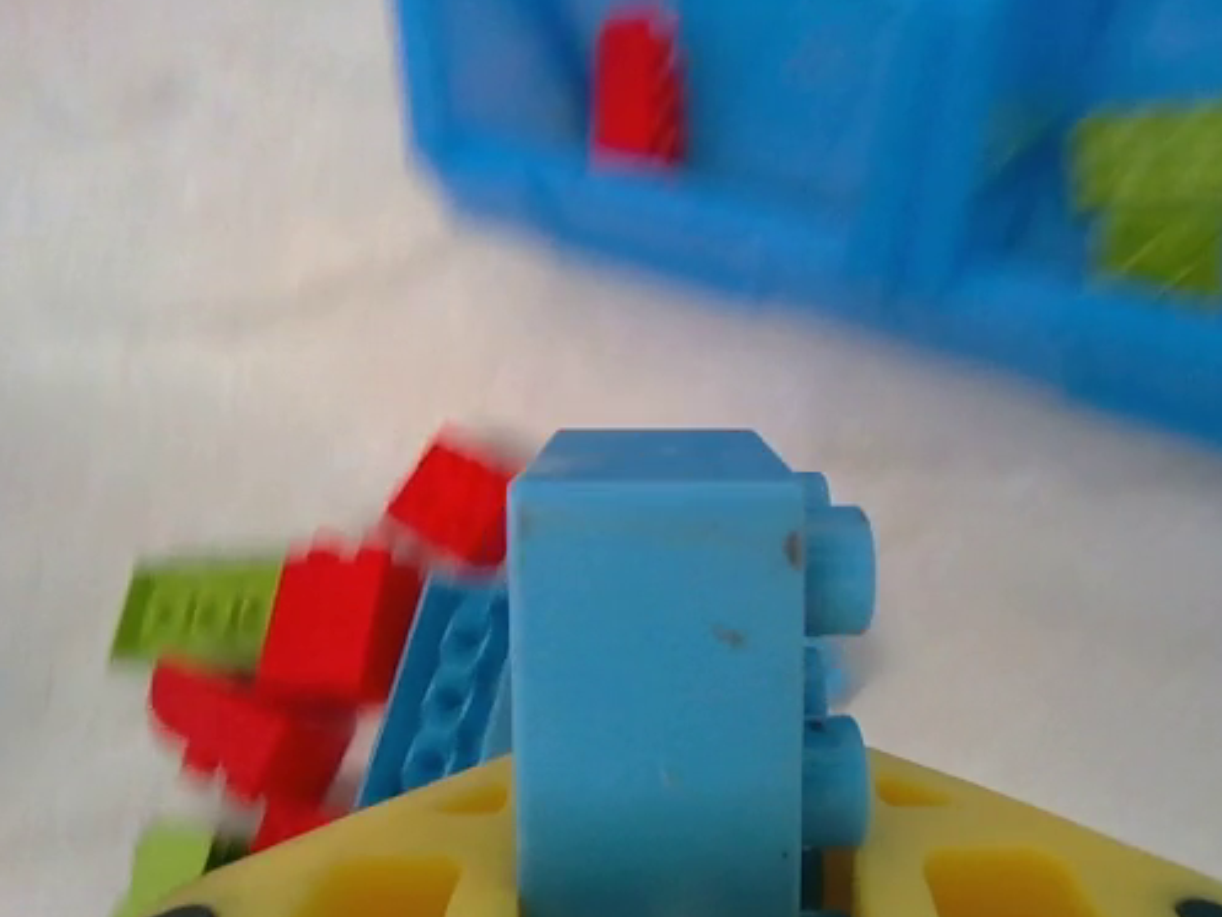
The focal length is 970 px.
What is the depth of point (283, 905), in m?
0.06
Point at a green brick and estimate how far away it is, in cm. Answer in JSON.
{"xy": [205, 610], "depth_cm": 29.0}
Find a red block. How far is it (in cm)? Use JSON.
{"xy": [271, 746], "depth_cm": 24.2}
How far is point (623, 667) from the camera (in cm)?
6.5
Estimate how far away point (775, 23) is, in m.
0.35
